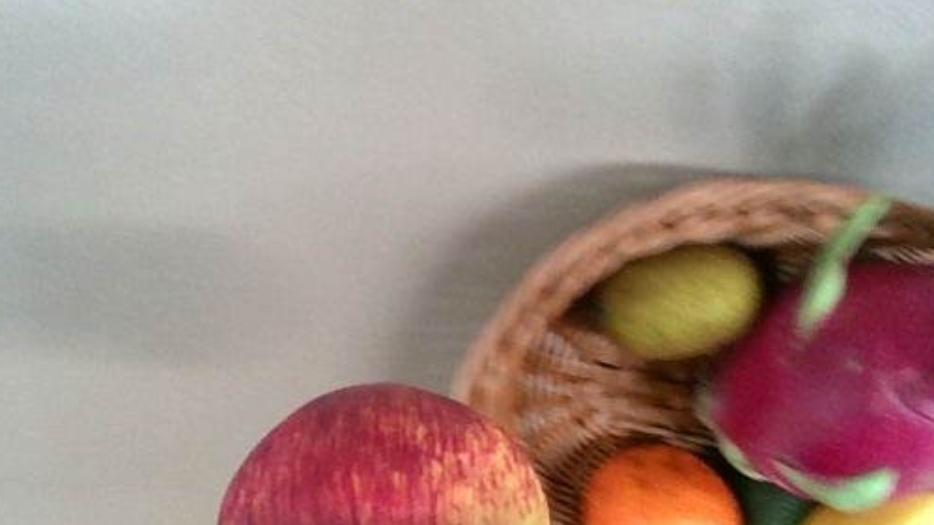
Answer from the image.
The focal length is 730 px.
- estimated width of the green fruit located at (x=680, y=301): 6.5 cm
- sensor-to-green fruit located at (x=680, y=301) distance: 29.3 cm
